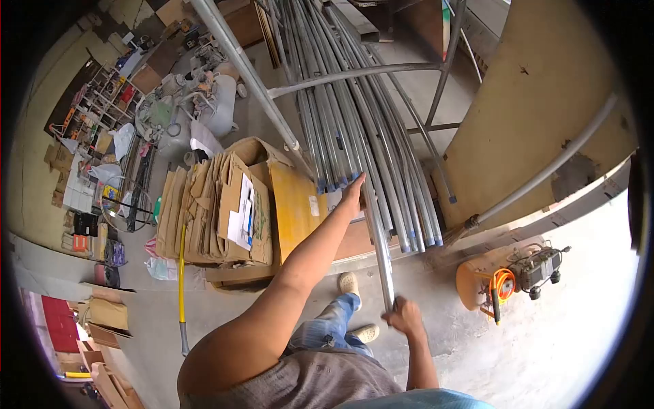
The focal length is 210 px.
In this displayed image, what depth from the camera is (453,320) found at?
109.5cm

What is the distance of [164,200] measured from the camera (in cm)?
63.6

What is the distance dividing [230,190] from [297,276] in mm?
348

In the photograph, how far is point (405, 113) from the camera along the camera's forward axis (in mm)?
1361

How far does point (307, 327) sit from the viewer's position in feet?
2.09

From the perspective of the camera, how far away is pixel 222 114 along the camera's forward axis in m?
1.43

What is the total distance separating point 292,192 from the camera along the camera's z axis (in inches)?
37.36

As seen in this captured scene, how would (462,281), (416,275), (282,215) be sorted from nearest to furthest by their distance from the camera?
(282,215)
(462,281)
(416,275)

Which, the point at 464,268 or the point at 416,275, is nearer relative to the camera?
the point at 464,268

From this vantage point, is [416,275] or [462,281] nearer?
[462,281]

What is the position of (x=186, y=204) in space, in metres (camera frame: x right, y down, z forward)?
(-0.484, 0.002, 0.608)

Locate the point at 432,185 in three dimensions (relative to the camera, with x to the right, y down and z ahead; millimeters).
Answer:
(660, -108, 1178)

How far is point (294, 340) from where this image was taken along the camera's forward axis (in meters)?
0.57

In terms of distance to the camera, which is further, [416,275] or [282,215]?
[416,275]

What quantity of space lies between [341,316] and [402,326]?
1.416ft

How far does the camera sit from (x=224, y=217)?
527mm

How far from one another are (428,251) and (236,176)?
121.8cm

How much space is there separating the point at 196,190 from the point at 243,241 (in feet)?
0.78

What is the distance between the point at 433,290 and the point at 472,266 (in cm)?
40.2

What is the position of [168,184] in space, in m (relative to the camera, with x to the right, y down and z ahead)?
(-0.633, -0.078, 0.663)

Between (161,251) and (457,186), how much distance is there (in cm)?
131.5

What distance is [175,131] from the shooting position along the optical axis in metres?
1.36

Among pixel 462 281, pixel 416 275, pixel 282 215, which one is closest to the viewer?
pixel 282 215
